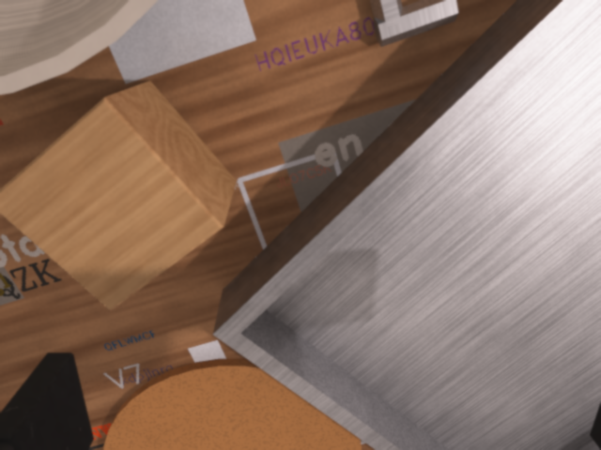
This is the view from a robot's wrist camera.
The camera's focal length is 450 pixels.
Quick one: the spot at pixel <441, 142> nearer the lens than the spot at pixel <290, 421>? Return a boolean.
true

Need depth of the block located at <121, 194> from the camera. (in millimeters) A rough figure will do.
96

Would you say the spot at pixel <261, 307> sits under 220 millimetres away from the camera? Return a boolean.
true

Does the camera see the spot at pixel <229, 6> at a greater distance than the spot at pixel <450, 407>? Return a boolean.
false

